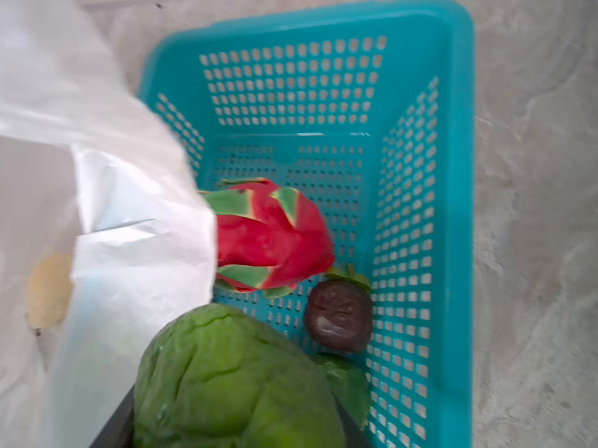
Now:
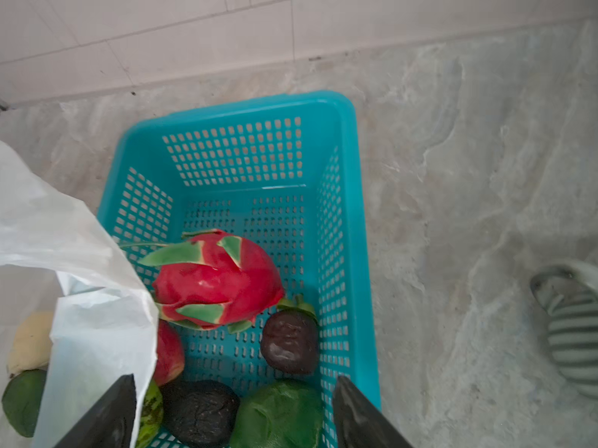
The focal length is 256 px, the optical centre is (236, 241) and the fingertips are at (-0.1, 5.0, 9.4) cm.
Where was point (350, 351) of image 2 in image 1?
[434, 340]
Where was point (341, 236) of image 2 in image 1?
[430, 199]
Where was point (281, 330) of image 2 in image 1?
[332, 302]
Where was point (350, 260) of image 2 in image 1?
[447, 232]
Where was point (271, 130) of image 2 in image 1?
[342, 54]
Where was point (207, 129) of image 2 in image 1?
[259, 48]
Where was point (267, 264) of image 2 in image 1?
[321, 225]
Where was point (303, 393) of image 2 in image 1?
[352, 373]
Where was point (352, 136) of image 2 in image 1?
[466, 63]
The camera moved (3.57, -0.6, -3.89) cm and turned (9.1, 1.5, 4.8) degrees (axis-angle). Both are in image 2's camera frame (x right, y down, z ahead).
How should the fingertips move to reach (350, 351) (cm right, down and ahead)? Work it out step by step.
Match in image 1: (434, 340)
Lens distortion: small
Without the rotation = (434, 340) rotated by (-9.1, -1.5, -4.8) degrees = (447, 369)
Shift in x = 447 - 350 = 97 px
Pixels from centre = 447 - 236 = 211 px
Depth = (focal length * move right - pixels from centre * move ahead) / shift = (256 * 3.57 - 211 * (-3.89)) / 97 = (913.92 - (-820.79)) / 97 = 1734.71 / 97 = 17.9 cm
Right of the camera ≈ 8.0 cm
Down from the camera ≈ 7.2 cm
Offset = (right, down, depth) - fingertips = (8.0, 7.2, 17.9) - (-0.1, 5.0, 9.4) = (8.1, 2.2, 8.5) cm
Between the fingers? no
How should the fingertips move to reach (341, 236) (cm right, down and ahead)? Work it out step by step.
Match in image 1: (430, 199)
Lens distortion: small
Without the rotation = (430, 199) rotated by (-9.1, -1.5, -4.8) degrees = (414, 225)
Shift in x = 414 - 341 = 73 px
Pixels from centre = 414 - 236 = 178 px
Depth = (focal length * move right - pixels from centre * move ahead) / shift = (256 * 3.57 - 178 * (-3.89)) / 73 = (913.92 - (-692.42)) / 73 = 1606.34 / 73 = 22.0 cm
Right of the camera = (x - centre x) * depth / focal length = (341 - 236) * 22.0 / 256 = 9.0 cm
Down from the camera = (y - centre y) * depth / focal length = (236 - 241) * 22.0 / 256 = -0.4 cm
Offset = (right, down, depth) - fingertips = (9.0, -0.4, 22.0) - (-0.1, 5.0, 9.4) = (9.1, -5.4, 12.6) cm
Between the fingers? no
